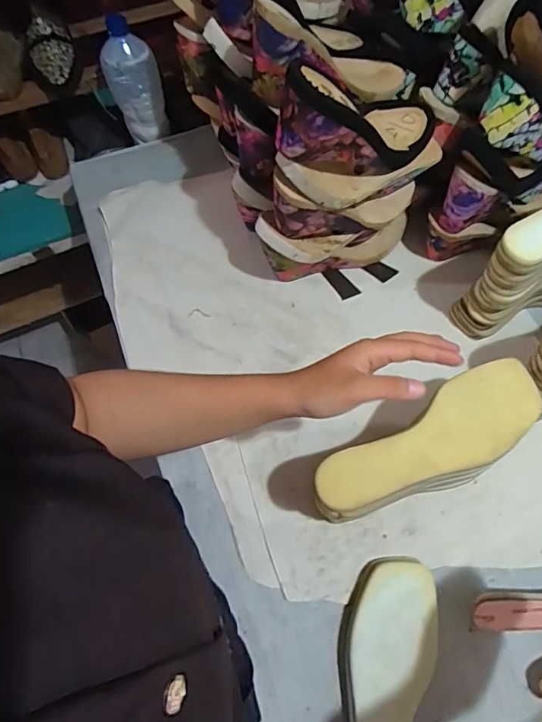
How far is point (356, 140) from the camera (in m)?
0.49
